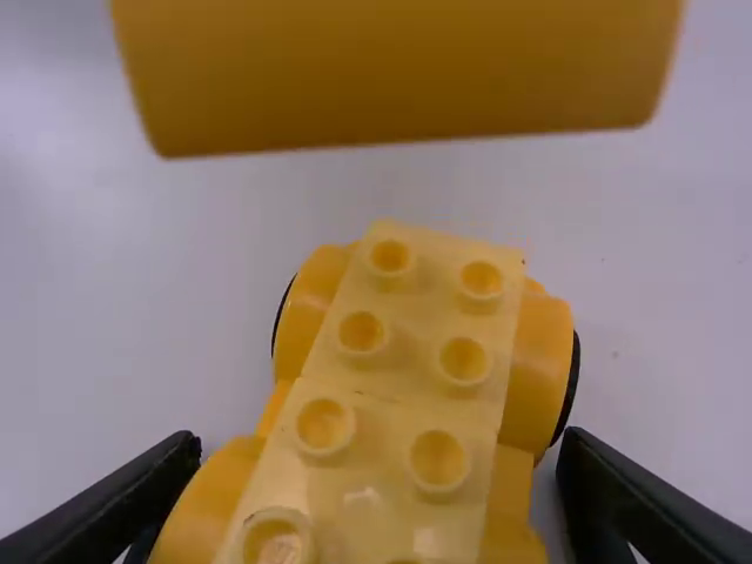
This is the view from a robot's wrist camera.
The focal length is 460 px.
By how much, and which way, is the yellow block near [233, 75] off to the side of the gripper (centimetres)?
0.8 centimetres left
In the picture from the camera on the wrist, what's the up/down difference between the yellow block near [233, 75] and the gripper's direction line (centimetres)?
7.2 centimetres up
